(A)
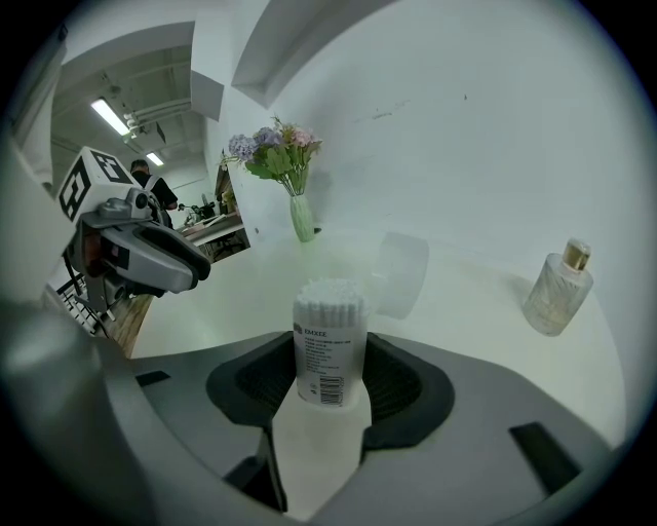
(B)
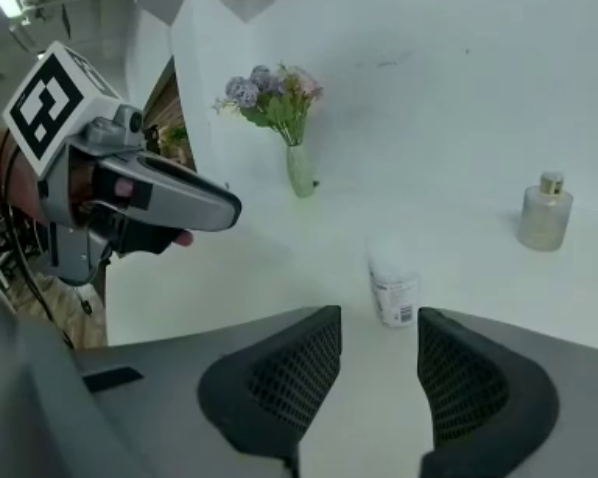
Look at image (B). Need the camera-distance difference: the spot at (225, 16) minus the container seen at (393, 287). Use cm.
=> 47.0
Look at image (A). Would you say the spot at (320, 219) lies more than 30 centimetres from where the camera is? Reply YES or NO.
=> YES.
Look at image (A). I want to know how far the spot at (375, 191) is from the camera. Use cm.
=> 36.2
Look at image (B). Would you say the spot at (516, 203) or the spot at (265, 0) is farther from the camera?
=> spot at (265, 0)
